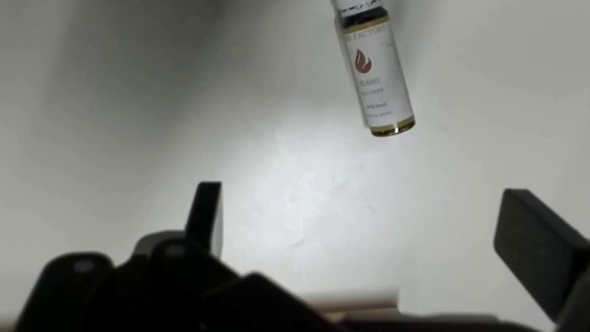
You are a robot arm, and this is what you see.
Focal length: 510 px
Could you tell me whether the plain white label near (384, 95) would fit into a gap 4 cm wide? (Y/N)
Y.
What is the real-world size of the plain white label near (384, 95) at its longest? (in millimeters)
Approx. 50 mm.
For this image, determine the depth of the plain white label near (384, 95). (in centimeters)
Approx. 26.0 cm.
